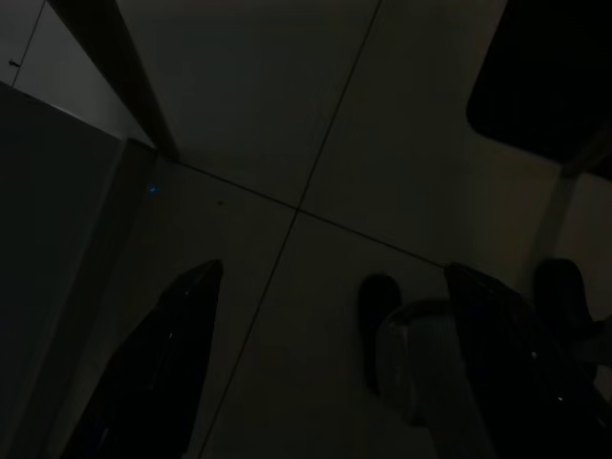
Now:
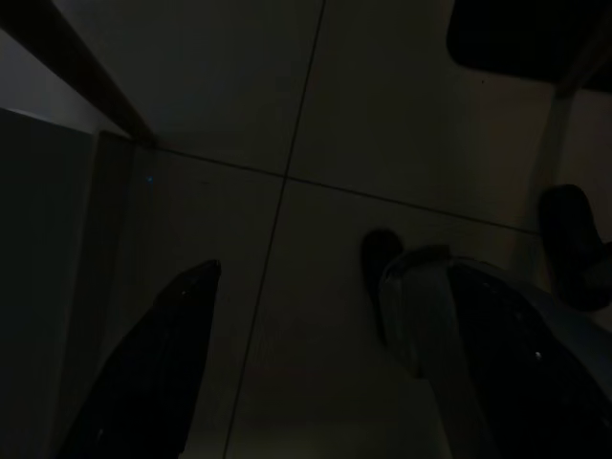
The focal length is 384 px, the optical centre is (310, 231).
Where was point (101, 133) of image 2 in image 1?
[129, 140]
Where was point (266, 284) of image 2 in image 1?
[261, 311]
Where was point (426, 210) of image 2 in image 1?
[427, 263]
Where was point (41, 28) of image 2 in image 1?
[107, 39]
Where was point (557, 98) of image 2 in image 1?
[562, 176]
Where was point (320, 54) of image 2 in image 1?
[349, 101]
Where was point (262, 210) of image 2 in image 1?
[269, 238]
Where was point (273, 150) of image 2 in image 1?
[290, 182]
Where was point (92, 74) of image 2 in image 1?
[139, 85]
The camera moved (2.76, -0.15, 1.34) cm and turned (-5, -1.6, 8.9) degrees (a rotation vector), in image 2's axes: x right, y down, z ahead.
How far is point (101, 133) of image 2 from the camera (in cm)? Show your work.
In image 1: (129, 140)
Lens distortion: small
Corrected for the turn = (129, 140) rotated by (5, 1.6, -8.9) degrees = (124, 134)
Shift in x = 124 - 101 = 23 px
Pixels from centre = 124 - 310 = -186 px
Depth = (focal length * move right - pixels from centre * move ahead) / shift = (384 * 2.76 - (-186) * 1.34) / 23 = (1059.84 - (-249.24)) / 23 = 1309.08 / 23 = 56.9 cm
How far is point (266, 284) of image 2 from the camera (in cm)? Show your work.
In image 1: (261, 311)
Lens distortion: small
Corrected for the turn = (261, 311) rotated by (5, 1.6, -8.9) degrees = (283, 282)
Shift in x = 283 - 266 = 17 px
Pixels from centre = 283 - 310 = -27 px
Depth = (focal length * move right - pixels from centre * move ahead) / shift = (384 * 2.76 - (-27) * 1.34) / 17 = (1059.84 - (-36.18)) / 17 = 1096.02 / 17 = 64.5 cm
